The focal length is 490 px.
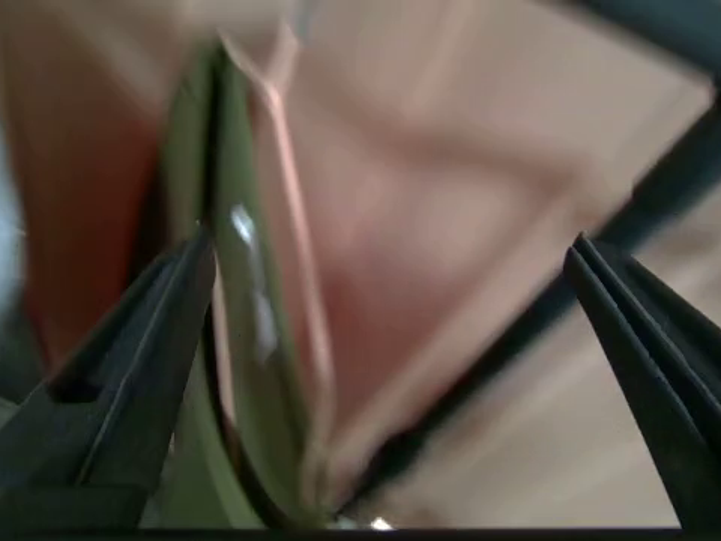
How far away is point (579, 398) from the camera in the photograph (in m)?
0.65

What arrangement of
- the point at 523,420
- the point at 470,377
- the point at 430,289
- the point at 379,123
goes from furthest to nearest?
the point at 523,420
the point at 430,289
the point at 379,123
the point at 470,377

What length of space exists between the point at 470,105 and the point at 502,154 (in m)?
0.05

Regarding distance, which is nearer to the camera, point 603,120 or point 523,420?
point 603,120

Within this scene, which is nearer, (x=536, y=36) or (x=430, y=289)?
(x=536, y=36)

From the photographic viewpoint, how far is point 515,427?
71.7cm

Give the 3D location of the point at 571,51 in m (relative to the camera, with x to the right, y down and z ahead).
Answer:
(0.147, -0.152, 0.341)

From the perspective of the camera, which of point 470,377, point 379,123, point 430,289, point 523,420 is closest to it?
point 470,377

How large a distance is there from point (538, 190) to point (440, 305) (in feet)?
0.54

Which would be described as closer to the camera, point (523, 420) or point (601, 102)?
point (601, 102)

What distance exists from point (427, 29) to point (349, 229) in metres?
0.20

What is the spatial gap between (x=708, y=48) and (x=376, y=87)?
0.827 ft

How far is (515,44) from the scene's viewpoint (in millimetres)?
345

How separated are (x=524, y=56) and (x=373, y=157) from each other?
0.14m

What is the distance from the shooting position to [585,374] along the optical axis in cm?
60.5

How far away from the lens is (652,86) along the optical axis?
1.122 feet

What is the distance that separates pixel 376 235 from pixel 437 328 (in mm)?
135

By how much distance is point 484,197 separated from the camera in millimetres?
434

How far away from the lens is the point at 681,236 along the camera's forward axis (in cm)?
44.2

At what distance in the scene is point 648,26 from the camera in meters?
0.15

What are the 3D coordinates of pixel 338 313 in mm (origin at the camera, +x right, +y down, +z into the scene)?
(-23, 49, 553)

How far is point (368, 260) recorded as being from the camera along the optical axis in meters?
0.50

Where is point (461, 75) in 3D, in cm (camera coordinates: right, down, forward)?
(7.6, -14.5, 36.6)
